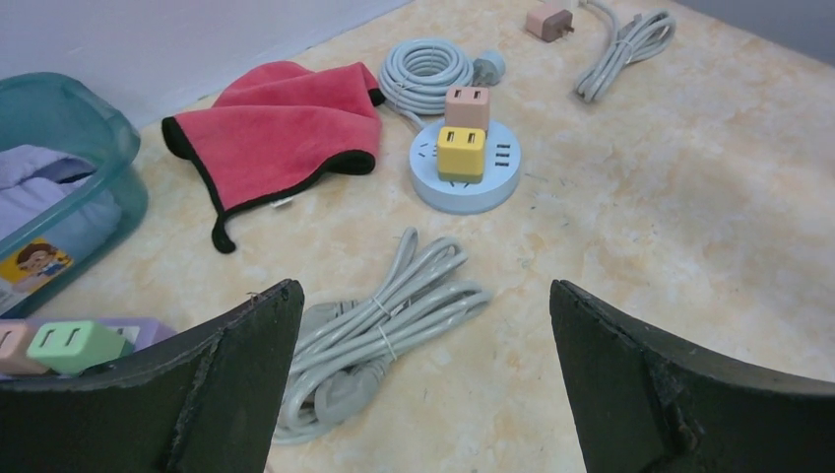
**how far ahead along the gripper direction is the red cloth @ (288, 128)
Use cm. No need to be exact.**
Around 30 centimeters.

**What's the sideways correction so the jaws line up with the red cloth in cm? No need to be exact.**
Left by 15 centimeters.

